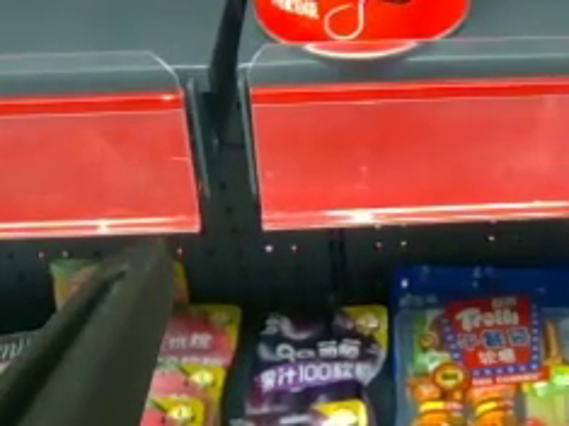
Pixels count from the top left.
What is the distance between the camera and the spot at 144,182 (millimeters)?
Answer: 239 millimeters
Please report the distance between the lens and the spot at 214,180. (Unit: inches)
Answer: 9.5 inches
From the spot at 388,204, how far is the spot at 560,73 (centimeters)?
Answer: 6.0 centimeters
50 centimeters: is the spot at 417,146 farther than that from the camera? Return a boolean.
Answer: false
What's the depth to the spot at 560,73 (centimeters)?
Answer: 21.5 centimeters
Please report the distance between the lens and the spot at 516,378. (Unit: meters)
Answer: 0.569 meters
